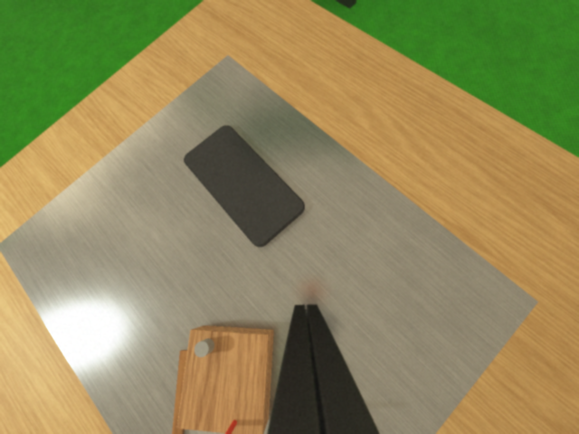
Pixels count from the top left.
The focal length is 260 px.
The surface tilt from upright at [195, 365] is 90 degrees.
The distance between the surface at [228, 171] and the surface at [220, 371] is 20.8 centimeters.
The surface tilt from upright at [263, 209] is 90 degrees.
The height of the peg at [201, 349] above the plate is 1.4 centimeters.
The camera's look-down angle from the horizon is 74 degrees.
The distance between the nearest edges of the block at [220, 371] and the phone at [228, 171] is 8.4 centimeters.
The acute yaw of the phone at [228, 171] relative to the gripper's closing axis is 50 degrees.
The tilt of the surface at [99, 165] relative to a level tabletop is 2 degrees.
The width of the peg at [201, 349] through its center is 1.3 centimeters.
